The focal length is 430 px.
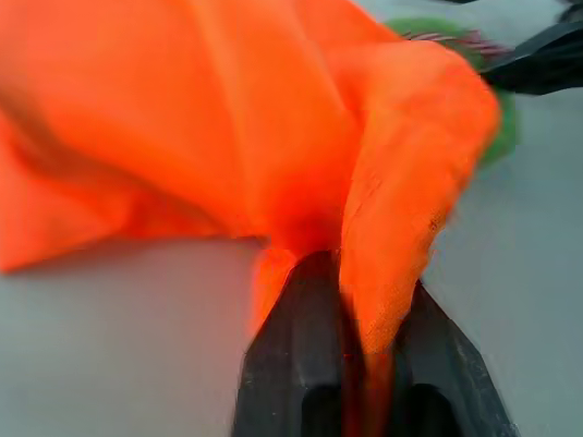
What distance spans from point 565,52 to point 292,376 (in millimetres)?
168

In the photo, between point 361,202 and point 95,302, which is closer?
point 361,202

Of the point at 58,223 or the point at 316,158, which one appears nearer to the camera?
the point at 316,158

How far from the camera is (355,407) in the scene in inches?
2.46

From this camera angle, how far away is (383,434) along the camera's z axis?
62mm

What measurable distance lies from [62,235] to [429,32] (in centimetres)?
16.7

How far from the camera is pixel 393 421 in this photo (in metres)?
0.059

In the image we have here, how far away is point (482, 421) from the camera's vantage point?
5.4 cm

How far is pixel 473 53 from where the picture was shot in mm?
179

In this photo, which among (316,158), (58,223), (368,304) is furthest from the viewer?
(58,223)

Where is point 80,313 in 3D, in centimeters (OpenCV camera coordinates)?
(-5.2, 2.3, 10.6)

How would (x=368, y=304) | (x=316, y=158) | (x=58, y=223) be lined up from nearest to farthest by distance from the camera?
(x=368, y=304) → (x=316, y=158) → (x=58, y=223)

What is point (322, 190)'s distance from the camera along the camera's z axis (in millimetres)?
85

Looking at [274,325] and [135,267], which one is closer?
[274,325]

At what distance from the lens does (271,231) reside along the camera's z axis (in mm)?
96

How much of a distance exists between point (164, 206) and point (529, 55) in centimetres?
14.3

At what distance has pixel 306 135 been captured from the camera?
0.086 metres

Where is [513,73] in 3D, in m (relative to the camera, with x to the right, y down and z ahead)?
(0.087, -0.057, 0.165)

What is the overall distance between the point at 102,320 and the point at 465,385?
0.086m

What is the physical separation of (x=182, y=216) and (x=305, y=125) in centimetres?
4.4

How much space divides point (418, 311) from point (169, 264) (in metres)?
0.070

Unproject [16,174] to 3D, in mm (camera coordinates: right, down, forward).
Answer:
(-70, -11, 111)

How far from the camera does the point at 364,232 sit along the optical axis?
0.063 m
